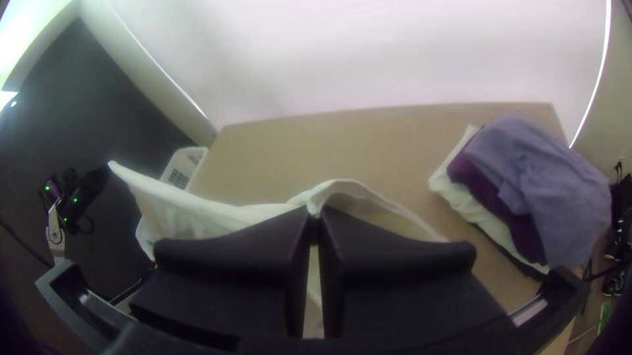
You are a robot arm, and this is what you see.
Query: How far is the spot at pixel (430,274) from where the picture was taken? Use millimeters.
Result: Approximately 37 mm.
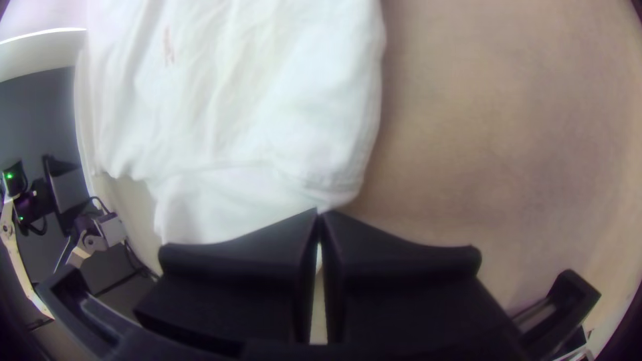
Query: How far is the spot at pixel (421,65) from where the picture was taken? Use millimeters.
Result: Approximately 88 mm.
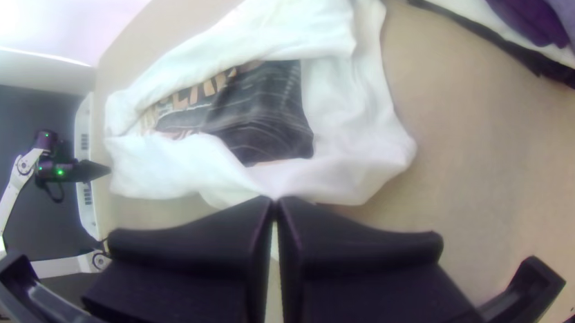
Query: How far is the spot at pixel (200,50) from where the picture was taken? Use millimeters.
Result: Approximately 285 mm.
